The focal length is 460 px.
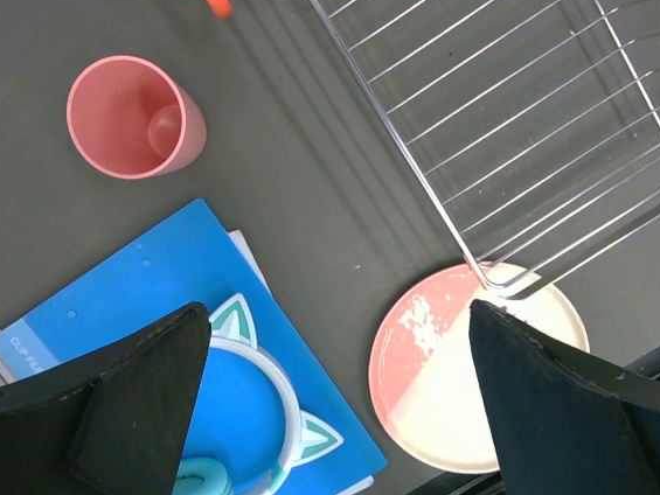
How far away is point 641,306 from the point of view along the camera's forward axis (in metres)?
0.43

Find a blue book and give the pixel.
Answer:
(131, 325)

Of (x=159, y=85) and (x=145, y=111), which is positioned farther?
(x=145, y=111)

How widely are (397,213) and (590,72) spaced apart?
0.21 m

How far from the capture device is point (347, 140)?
0.41 meters

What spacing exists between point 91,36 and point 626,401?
1.497 feet

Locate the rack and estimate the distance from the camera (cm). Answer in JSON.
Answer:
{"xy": [515, 113], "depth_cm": 40.4}

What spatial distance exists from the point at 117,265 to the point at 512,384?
0.38 m

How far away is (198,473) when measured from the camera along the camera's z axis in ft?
1.36

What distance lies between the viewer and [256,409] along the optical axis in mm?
433

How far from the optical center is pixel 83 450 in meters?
0.08

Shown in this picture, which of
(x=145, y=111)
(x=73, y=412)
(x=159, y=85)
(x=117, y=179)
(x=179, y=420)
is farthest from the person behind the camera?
(x=117, y=179)

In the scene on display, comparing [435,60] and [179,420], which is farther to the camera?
[435,60]

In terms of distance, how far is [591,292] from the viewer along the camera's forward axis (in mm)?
427

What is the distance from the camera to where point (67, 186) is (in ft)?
1.34

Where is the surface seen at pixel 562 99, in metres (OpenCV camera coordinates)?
(0.207, -0.131, 0.402)

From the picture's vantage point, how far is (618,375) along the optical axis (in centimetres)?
8.4

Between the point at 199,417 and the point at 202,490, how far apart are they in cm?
6.6

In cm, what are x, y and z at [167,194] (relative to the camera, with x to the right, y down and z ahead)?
(-14.6, -4.8, 41.1)
